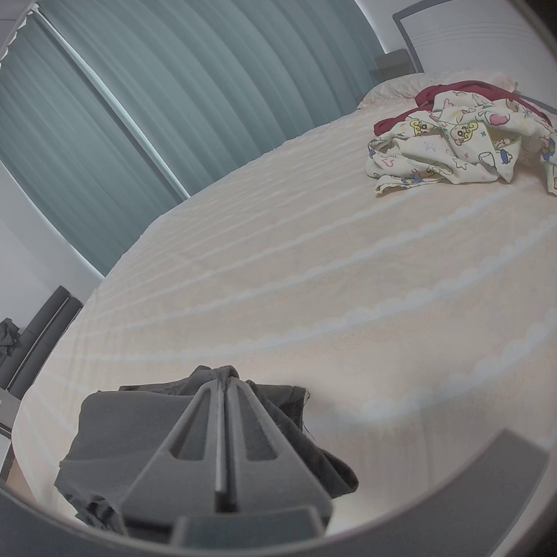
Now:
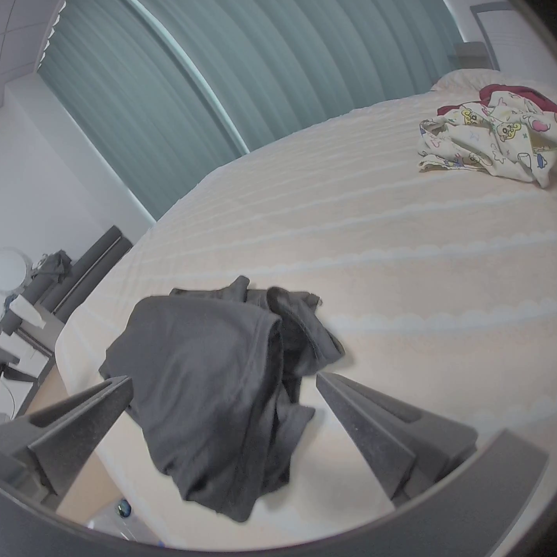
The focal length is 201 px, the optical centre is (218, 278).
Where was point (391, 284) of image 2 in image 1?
[388, 352]
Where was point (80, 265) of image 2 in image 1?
[28, 333]
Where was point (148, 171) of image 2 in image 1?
[90, 225]
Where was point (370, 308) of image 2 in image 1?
[371, 392]
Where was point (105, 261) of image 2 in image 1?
[55, 326]
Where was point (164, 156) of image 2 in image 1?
[105, 208]
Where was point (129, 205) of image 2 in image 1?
[74, 263]
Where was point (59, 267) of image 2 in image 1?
[6, 338]
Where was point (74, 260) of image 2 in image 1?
[22, 328]
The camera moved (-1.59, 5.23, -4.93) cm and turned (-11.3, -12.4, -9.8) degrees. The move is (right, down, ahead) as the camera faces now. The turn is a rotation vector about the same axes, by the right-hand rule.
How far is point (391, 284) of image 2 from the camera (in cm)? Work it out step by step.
Match in image 1: (388, 352)
Lens distortion: too large to triangulate
Depth by eye ≈ 15.0 cm
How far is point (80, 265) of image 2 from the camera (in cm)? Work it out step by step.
Match in image 1: (28, 333)
Lens distortion: too large to triangulate
Depth by eye ≈ 183.2 cm
